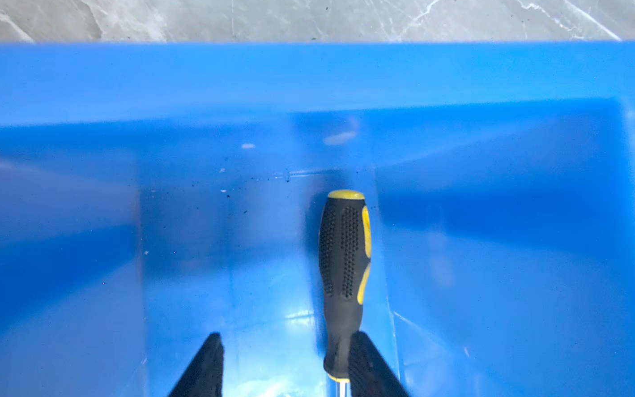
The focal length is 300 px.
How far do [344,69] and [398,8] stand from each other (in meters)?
0.162

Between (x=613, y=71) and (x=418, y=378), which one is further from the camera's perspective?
(x=418, y=378)

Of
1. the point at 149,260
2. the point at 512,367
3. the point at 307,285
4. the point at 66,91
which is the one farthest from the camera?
the point at 307,285

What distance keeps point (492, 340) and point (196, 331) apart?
126mm

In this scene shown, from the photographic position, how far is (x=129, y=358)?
123 millimetres

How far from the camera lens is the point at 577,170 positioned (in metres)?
0.083

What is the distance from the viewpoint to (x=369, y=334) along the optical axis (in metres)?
0.174

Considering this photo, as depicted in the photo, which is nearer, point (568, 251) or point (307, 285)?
point (568, 251)

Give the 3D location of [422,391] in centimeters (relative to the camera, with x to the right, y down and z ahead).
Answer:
(5.2, 9.1, 16.4)

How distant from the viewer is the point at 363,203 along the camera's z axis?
5.99 inches

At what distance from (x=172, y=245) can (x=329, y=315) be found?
84 mm

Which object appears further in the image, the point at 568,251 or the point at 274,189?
the point at 274,189

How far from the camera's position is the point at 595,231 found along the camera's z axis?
0.269 ft

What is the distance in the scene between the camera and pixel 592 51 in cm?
7.2

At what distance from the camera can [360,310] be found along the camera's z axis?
15.6 cm

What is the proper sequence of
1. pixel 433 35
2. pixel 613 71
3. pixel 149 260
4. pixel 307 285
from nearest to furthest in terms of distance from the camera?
1. pixel 613 71
2. pixel 149 260
3. pixel 307 285
4. pixel 433 35

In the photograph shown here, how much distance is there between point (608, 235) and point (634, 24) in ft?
0.851

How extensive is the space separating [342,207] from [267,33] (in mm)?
100

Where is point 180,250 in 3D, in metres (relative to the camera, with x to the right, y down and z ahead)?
(-0.068, 0.024, 0.144)

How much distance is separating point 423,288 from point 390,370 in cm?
7.6

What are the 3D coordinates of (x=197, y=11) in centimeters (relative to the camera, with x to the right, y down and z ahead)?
(-6.6, -9.5, 15.3)

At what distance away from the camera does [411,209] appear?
0.151 metres

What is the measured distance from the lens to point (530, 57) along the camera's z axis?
0.223 ft
